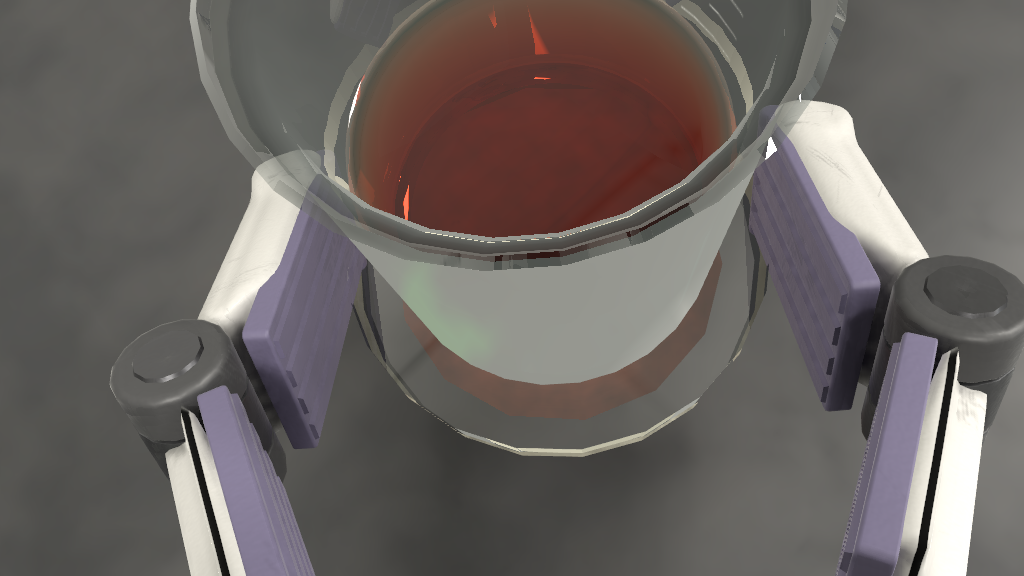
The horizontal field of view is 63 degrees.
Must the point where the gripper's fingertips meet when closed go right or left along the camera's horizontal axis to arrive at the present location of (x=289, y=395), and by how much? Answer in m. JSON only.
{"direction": "left", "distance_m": 0.037}

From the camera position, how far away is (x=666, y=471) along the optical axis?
18.9 centimetres

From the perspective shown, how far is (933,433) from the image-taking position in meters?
0.083

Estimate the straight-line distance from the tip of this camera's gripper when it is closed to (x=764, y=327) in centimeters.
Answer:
8.2

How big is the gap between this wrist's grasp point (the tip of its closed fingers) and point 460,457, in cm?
7.9

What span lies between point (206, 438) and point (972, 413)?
0.086 m

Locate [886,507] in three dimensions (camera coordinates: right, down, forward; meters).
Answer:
(0.035, 0.020, 0.077)

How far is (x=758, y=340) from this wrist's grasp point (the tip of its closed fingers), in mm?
82

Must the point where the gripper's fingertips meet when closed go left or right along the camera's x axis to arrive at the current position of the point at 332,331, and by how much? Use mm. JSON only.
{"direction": "left", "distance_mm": 35}

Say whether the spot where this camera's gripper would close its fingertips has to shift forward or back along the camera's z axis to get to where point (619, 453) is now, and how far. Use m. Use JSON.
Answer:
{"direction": "forward", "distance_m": 0.055}

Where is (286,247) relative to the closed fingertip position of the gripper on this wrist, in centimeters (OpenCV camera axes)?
(-3.8, 0.5, -1.8)

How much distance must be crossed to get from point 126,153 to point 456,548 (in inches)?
5.39

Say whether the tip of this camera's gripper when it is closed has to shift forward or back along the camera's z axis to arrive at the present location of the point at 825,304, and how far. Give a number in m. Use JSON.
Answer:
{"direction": "back", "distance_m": 0.028}

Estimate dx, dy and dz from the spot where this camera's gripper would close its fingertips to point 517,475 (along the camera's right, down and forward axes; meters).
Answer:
(-0.005, 0.054, 0.056)

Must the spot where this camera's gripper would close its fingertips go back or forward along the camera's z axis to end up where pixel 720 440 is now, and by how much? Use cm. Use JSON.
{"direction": "forward", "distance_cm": 5.4}

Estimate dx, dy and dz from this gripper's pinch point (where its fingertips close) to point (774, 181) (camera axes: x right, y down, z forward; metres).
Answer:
(0.034, -0.005, -0.007)

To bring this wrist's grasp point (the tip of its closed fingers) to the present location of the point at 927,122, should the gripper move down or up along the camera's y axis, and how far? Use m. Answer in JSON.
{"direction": "up", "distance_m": 0.030}

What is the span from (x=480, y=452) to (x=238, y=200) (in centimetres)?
9.2

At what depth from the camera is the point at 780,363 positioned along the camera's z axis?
0.193m

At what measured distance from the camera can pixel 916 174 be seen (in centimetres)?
20.2
